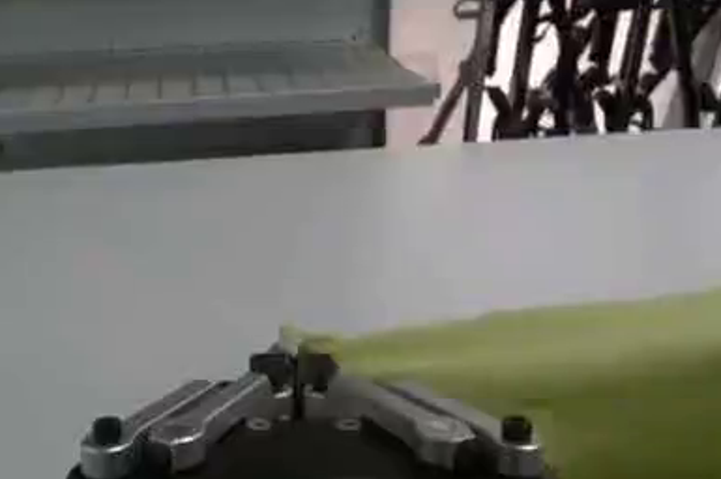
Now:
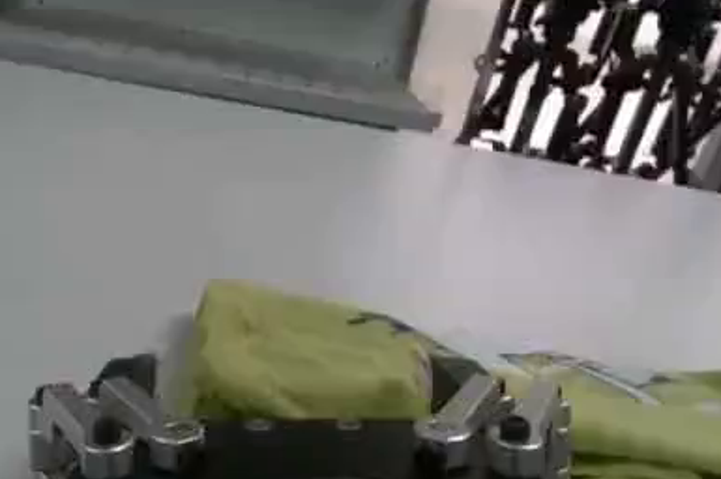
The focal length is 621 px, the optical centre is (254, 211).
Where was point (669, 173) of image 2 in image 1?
[671, 76]
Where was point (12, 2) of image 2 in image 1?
out of view
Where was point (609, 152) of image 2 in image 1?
[612, 72]
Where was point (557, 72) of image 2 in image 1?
[544, 6]
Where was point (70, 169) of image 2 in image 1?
[102, 344]
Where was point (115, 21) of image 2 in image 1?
[68, 58]
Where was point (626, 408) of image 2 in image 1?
out of view
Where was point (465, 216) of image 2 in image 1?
[555, 262]
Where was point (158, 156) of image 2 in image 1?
[192, 282]
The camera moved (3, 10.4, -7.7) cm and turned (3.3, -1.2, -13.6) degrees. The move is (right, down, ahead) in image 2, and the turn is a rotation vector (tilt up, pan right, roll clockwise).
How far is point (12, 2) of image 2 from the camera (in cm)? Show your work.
Match in image 1: out of view, so can't triangulate
Depth ≈ 137.7 cm
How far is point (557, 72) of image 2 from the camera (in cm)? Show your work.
Match in image 1: (544, 6)
Lens distortion: small
Without the rotation = (544, 6) rotated by (-3.3, 1.2, 13.6) degrees = (592, 117)
Disparity in y = 117 − 72 = 45 px
Pixels from centre = 117 − 211 = -94 px
Depth = (focal length × move down − pixels from centre × move ahead) ÷ disparity = (621 × 10.4 − (-94) × (-7.7)) ÷ 45 = (6458.4 − 723.8) ÷ 45 = 5734.6 ÷ 45 = 127.4 cm
